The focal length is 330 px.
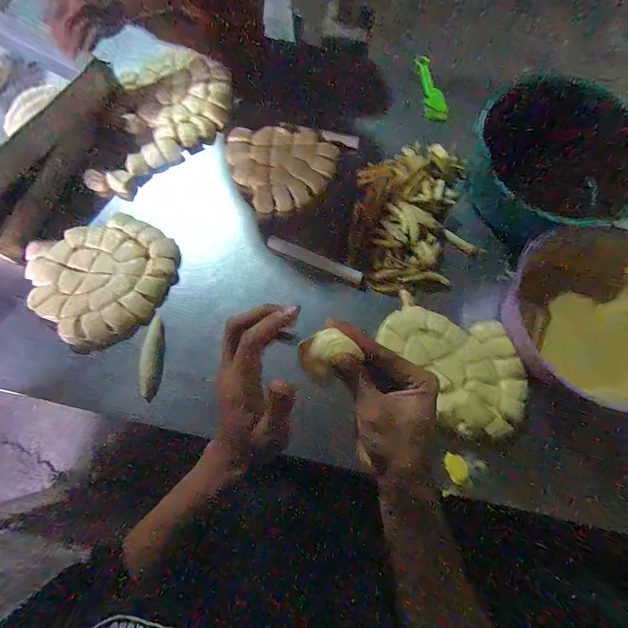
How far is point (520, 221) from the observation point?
631 millimetres

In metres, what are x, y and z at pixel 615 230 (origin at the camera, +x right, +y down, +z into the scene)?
(0.498, -0.139, 0.549)

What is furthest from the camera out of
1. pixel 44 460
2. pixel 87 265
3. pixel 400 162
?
pixel 400 162

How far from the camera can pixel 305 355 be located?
273mm

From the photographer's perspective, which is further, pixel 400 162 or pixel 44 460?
pixel 400 162

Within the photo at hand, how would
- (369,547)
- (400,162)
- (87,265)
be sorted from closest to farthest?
(369,547)
(87,265)
(400,162)

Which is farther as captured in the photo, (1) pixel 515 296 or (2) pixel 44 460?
(1) pixel 515 296

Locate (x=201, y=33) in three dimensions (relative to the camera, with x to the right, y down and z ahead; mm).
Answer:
(-257, -640, 759)

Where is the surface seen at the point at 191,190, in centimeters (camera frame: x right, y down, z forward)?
(-25.8, -26.1, 70.3)

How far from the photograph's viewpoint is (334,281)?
24.40 inches

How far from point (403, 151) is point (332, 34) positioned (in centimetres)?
33.7

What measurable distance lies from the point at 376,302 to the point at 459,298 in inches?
6.60

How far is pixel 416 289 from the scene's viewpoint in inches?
23.78

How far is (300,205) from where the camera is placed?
65.7 cm

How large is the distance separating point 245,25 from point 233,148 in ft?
0.99

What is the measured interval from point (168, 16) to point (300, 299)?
0.68 meters

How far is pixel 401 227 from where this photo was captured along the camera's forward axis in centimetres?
62.4

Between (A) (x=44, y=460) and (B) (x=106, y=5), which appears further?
(B) (x=106, y=5)

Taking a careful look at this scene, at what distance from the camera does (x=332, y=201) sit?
66.1 cm

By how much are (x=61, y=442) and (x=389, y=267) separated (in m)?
0.62

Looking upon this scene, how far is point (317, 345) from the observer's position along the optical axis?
27.0 centimetres

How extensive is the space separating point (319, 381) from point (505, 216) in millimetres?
579

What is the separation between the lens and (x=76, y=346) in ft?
1.85
